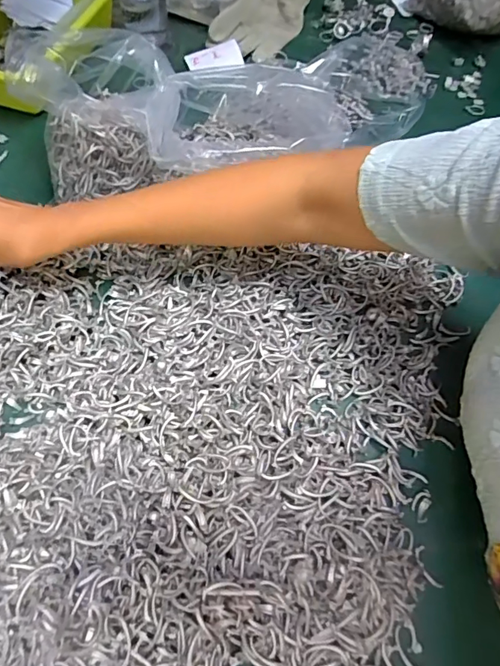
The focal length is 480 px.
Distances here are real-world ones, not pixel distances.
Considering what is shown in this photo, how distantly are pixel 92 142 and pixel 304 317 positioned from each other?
265 mm

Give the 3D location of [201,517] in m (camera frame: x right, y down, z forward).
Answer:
(-0.037, 0.138, 0.366)

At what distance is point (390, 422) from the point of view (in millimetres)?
409

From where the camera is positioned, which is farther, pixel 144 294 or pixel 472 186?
pixel 144 294

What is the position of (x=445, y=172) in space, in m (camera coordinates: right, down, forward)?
(0.118, -0.098, 0.286)

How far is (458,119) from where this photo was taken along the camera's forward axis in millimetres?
633

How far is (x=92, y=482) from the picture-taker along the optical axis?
354mm

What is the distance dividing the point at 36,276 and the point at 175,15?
19.56 inches

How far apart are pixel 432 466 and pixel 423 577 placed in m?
0.083

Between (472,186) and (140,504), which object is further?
(140,504)

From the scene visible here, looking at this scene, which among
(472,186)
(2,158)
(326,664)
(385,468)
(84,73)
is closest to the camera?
(472,186)

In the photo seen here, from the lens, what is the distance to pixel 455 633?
0.348 metres

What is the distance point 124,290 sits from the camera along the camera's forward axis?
18.25 inches

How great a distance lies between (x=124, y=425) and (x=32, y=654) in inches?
6.00

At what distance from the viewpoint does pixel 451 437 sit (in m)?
0.412

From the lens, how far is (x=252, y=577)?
34.5cm

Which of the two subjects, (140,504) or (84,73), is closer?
(140,504)

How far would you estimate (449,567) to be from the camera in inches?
14.51

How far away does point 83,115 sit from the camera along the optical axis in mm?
425

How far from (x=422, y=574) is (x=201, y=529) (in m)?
0.165

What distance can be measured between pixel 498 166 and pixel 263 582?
30.6cm

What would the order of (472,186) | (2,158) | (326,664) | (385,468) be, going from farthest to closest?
(2,158) → (385,468) → (326,664) → (472,186)

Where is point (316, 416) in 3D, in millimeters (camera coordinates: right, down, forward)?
(57, 71, 416)
